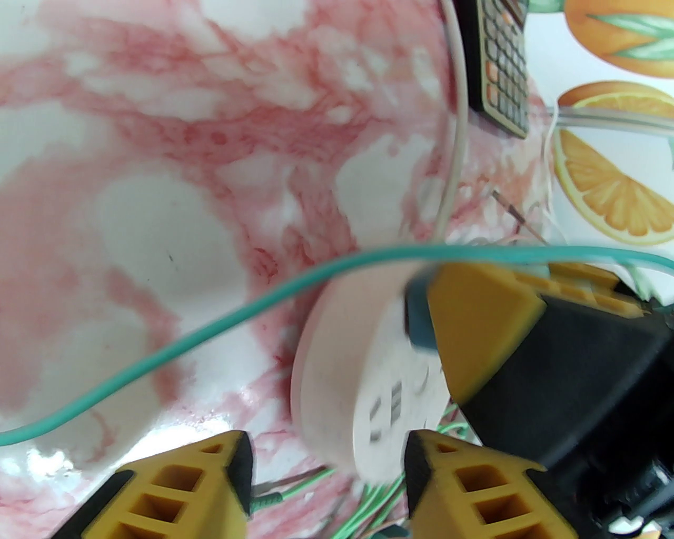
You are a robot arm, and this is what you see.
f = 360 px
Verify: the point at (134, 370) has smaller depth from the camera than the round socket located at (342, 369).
yes

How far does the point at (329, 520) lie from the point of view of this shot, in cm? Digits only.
16.9

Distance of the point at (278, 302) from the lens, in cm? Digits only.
11.9

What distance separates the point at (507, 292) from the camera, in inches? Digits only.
3.0

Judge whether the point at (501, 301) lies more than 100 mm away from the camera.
no

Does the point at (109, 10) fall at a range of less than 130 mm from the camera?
yes

